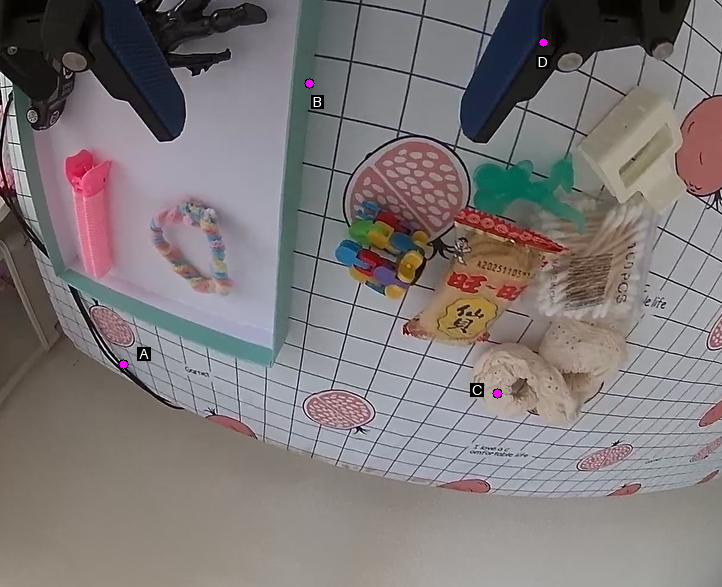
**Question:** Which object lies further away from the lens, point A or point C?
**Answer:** Point A.

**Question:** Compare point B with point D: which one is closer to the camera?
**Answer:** Point D.

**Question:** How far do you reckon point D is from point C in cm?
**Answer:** About 22.6 cm.

